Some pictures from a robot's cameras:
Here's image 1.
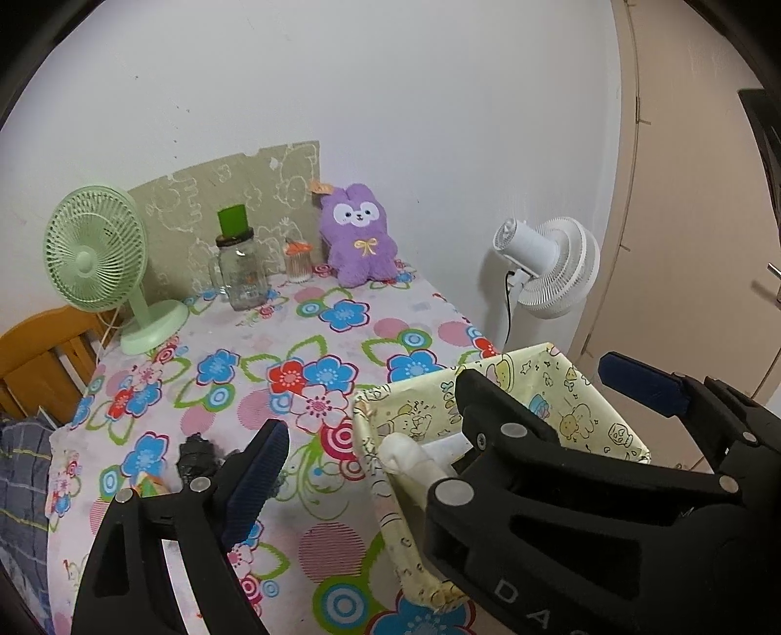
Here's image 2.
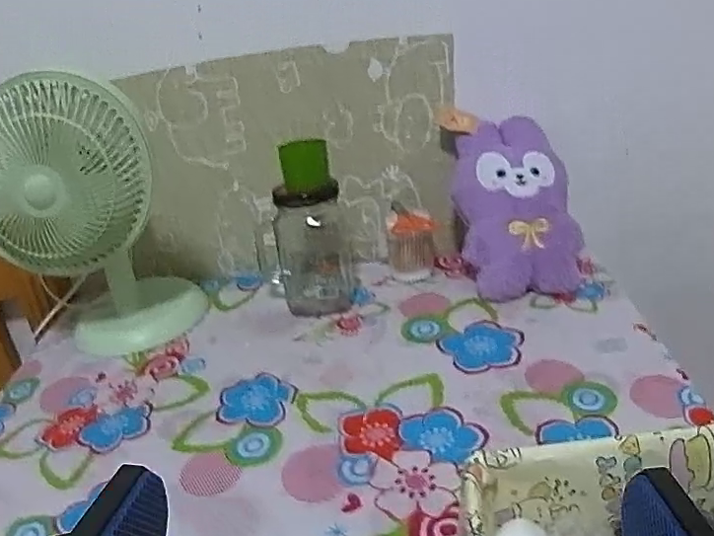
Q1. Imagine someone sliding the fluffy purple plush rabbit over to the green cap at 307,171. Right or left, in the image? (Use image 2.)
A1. left

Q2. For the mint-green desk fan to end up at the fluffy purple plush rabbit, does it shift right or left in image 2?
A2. right

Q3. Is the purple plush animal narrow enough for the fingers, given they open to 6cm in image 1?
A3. no

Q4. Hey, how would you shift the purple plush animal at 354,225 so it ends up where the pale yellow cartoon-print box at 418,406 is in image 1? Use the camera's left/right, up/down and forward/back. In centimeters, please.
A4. 9.5 to the right, 26.9 down, 29.4 back

